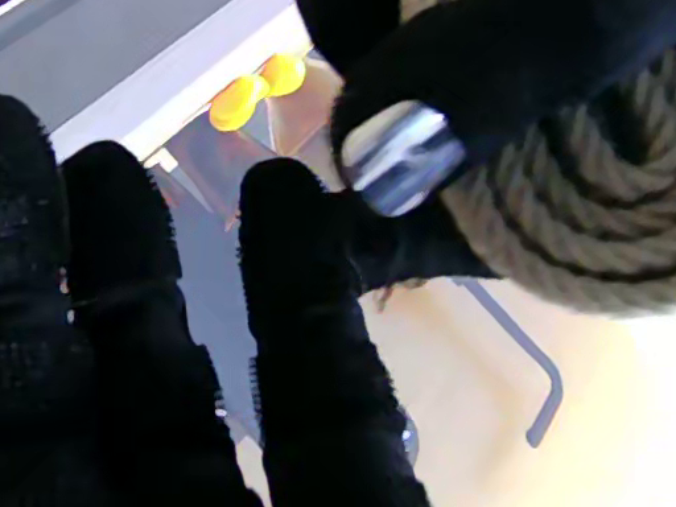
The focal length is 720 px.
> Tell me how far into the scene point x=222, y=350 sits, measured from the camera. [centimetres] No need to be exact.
That's 43 centimetres.
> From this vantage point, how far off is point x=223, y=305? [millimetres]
It's about 444 millimetres away.
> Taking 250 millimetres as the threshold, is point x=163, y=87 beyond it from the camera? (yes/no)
yes
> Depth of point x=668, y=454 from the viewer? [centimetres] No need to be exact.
Close to 58 centimetres.
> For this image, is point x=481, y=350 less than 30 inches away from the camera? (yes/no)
yes
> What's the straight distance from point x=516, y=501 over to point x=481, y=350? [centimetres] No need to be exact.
I get 10 centimetres.
